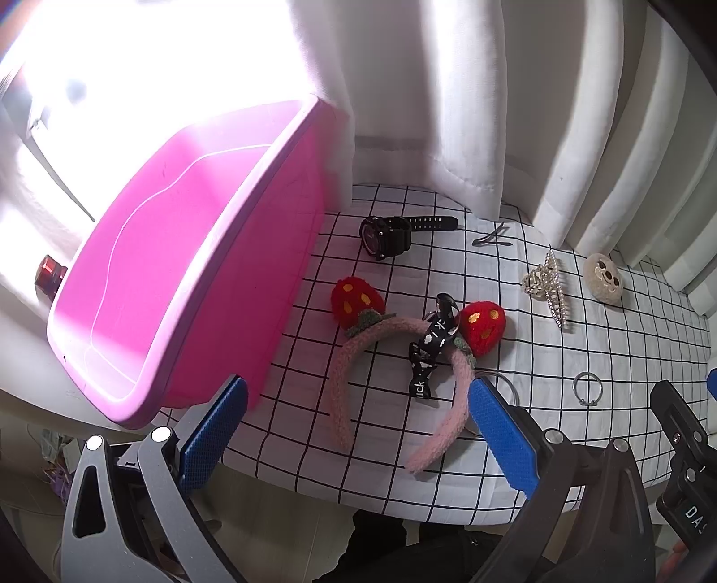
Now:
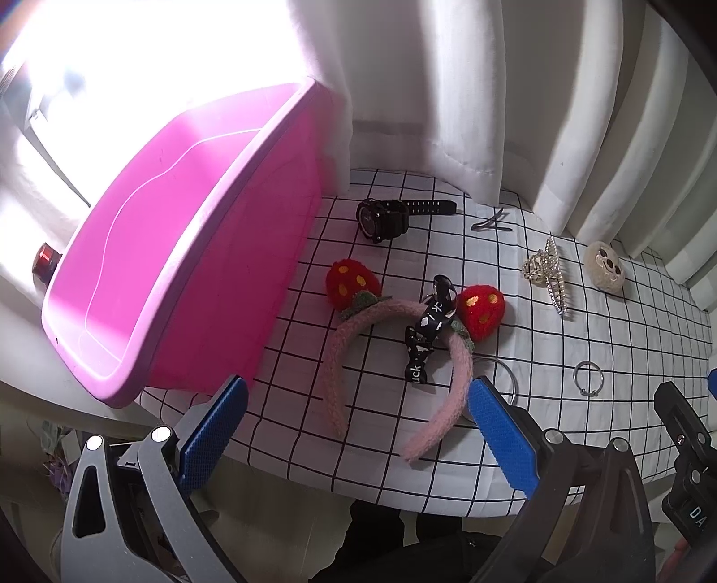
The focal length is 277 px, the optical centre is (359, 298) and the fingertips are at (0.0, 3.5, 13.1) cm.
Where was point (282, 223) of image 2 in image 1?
[287, 242]
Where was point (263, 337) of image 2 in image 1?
[269, 354]
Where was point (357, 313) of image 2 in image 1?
[362, 331]
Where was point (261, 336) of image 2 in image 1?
[268, 352]
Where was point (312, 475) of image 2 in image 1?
[319, 488]
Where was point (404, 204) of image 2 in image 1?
[407, 221]
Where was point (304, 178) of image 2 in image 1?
[308, 194]
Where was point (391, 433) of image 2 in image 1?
[396, 447]
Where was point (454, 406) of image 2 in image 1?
[457, 419]
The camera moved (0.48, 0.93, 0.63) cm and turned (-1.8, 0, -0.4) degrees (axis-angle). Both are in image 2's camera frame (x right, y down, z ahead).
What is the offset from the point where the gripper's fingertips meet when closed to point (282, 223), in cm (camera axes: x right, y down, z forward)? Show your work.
Same point in image 1: (287, 242)
Lens distortion: small
Corrected for the turn = (287, 242) rotated by (1.8, 0, 0.4) degrees = (287, 232)
Disparity in y = 232 - 223 = 9 px, too small to triangulate
Depth: about 26.8 cm
Right of the camera: about -7.9 cm
Down from the camera: about -7.7 cm
Offset = (right, down, depth) - fingertips = (-7.9, -7.7, 26.8) - (0.0, 3.5, 13.1) = (-7.9, -11.2, 13.7) cm
Between the fingers? no
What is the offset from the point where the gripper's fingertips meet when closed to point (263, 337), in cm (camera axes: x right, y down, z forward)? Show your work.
Same point in image 1: (269, 354)
Lens distortion: small
Corrected for the turn = (269, 354) rotated by (1.8, 0, 0.4) degrees = (269, 344)
Disparity in y = 344 - 337 = 7 px, too small to triangulate
Depth: about 28.9 cm
Right of the camera: about -10.5 cm
Down from the camera: about 4.3 cm
Offset = (right, down, depth) - fingertips = (-10.5, 4.3, 28.9) - (0.0, 3.5, 13.1) = (-10.5, 0.8, 15.8) cm
Between the fingers? no
